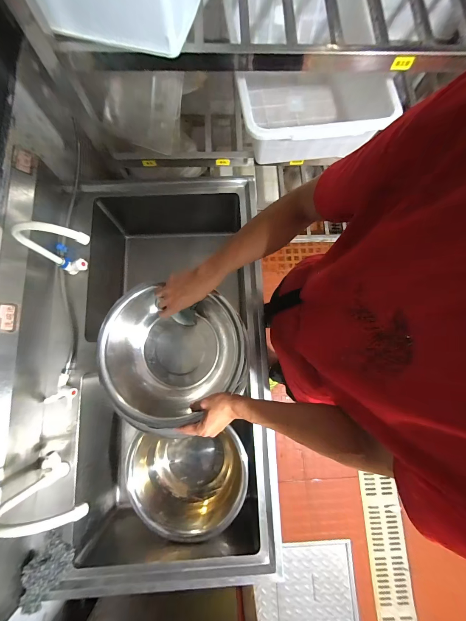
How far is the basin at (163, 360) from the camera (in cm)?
64.0
